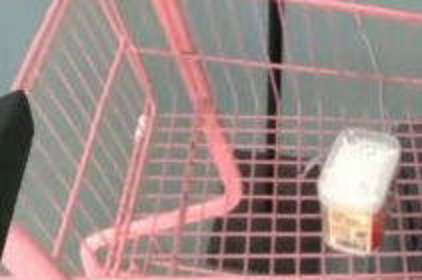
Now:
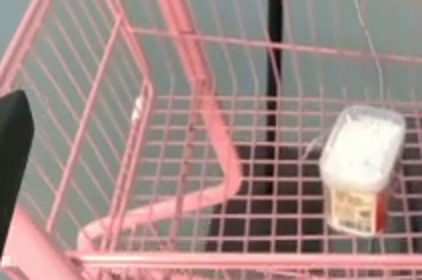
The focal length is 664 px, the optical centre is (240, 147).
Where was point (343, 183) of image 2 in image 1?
[339, 204]
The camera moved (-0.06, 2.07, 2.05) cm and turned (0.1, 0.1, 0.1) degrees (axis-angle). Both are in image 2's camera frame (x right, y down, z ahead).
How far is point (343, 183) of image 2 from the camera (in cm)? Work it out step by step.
Same point in image 1: (339, 204)
Lens distortion: small
Without the rotation = (339, 204) rotated by (-0.1, -0.1, -0.1) degrees = (338, 205)
Parallax in y = 205 − 183 = 22 px
Pixels from centre = 205 − 147 = 58 px
Depth = (focal length × move down − pixels from centre × move ahead) / parallax = (664 × 2.07 − 58 × 2.05) / 22 = (1374.48 − 118.9) / 22 = 1255.58 / 22 = 57.1 cm
